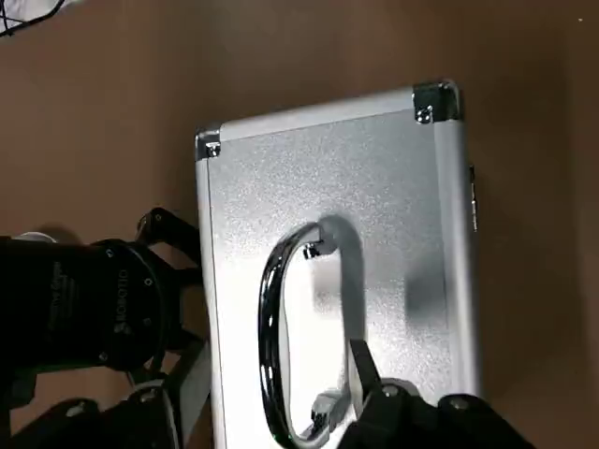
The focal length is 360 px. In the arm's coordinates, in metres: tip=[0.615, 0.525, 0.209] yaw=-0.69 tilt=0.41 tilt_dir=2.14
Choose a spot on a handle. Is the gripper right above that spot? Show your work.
Handle: at (309, 238)
Going straight down, the gripper lands at: (280, 352)
Offset right in the picture ≈ 0.003 m
Offset up in the picture ≈ 0.049 m
Picture right, in the arm's axes = (cos(yaw), sin(yaw)) = (cos(-0.69), sin(-0.69)) = (0.771, -0.637)
Picture up, in the arm's axes = (-sin(yaw), cos(yaw)) = (0.637, 0.771)
Move = offset right × picture right + offset up × picture up = 0.003 × (0.771, -0.637) + 0.049 × (0.637, 0.771) = (0.034, 0.036) m
New position = tip + move = (0.615, 0.525) + (0.034, 0.036) = (0.649, 0.561) m
Length of the move = √(0.034² + 0.036²) = 0.050 m
Lined up (within 0.02 m)? 0.050 ≥ 0.02, so no
